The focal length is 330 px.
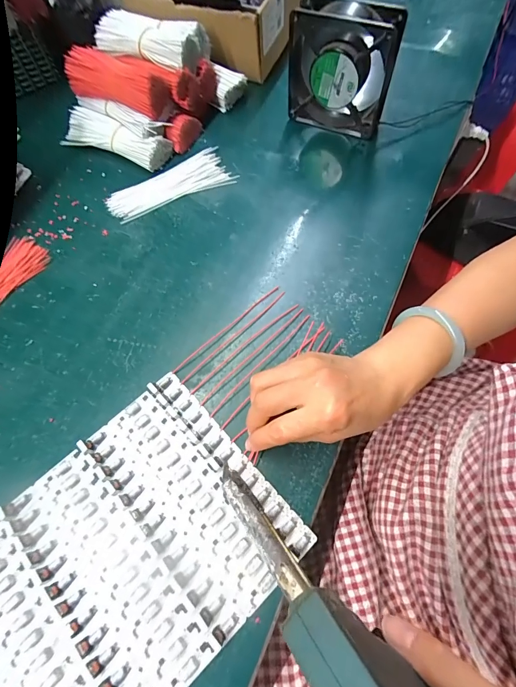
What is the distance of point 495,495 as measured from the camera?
0.225 metres

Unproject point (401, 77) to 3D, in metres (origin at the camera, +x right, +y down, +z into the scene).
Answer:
(0.208, -0.386, 0.486)

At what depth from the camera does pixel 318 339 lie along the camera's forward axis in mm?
332

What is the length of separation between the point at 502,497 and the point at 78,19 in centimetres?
75.5

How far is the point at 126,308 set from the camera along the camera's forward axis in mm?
360

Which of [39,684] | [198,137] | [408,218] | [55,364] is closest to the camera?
[39,684]

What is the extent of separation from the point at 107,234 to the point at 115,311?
114 millimetres

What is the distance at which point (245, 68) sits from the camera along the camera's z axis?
1.631ft

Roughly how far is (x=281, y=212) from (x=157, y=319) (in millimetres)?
201

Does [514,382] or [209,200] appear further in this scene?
[209,200]

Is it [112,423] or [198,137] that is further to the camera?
[198,137]

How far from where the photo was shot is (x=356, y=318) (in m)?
0.340

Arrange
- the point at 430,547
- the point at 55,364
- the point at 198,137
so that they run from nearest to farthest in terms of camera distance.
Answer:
the point at 430,547 < the point at 55,364 < the point at 198,137

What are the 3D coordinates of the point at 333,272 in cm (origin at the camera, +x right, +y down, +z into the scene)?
(8.2, -7.6, 36.3)

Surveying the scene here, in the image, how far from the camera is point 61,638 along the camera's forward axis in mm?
240

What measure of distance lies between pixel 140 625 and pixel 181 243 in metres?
0.358

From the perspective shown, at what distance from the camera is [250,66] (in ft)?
1.616

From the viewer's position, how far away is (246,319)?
0.348 metres

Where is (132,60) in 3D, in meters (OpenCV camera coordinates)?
(-0.165, -0.373, 0.441)

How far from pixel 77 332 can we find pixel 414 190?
16.50 inches

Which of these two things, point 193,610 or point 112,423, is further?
point 112,423

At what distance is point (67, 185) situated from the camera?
1.451 feet

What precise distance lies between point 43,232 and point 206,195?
0.205 meters
